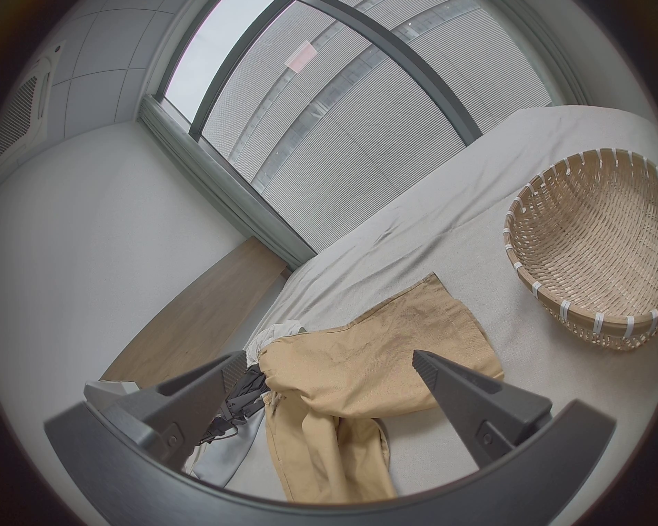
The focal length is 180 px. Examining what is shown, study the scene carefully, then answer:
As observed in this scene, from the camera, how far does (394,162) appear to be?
0.99m

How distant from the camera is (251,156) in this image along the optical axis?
1.23 metres

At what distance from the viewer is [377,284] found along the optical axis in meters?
0.44

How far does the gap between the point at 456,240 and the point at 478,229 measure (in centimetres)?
5.2

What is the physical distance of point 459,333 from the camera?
18.1cm

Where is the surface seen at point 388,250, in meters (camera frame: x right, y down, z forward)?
(0.184, -0.039, 0.540)

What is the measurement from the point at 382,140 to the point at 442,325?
44.61 inches

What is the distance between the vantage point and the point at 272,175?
127.1 cm

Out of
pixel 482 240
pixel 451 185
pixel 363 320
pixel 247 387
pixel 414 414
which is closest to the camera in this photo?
pixel 414 414

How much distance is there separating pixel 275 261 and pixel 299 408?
126.9 centimetres

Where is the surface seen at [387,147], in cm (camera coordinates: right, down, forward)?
(36.2, -71.3, 96.3)

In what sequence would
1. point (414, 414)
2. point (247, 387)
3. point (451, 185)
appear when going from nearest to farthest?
1. point (414, 414)
2. point (247, 387)
3. point (451, 185)

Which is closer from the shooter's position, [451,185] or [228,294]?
[451,185]

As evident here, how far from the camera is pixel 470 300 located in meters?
0.21

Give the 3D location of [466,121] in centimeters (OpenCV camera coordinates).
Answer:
(74.5, -77.1, 65.4)

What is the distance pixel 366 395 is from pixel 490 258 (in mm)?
281

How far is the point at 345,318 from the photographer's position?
0.44 meters

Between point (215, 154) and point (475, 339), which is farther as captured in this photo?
point (215, 154)

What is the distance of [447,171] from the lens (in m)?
0.66

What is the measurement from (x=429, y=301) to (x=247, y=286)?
117.1cm

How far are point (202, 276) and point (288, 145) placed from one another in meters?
1.06

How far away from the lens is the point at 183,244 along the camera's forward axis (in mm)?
1040

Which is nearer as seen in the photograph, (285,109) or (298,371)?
(298,371)
